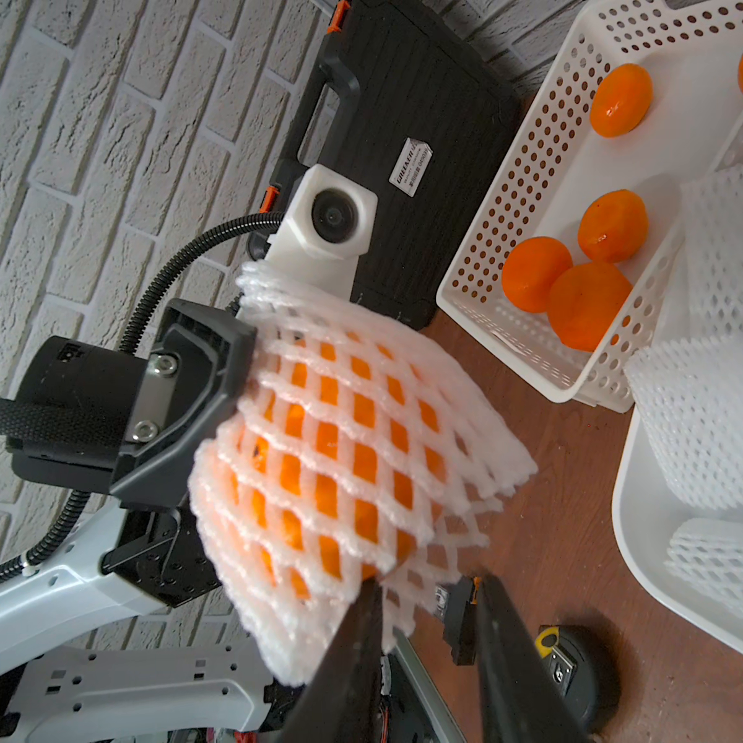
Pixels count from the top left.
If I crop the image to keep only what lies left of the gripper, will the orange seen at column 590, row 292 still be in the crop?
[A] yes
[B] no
B
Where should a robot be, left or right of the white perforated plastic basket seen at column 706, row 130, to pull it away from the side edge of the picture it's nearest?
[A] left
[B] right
A
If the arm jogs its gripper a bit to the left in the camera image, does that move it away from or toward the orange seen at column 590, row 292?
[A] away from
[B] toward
A
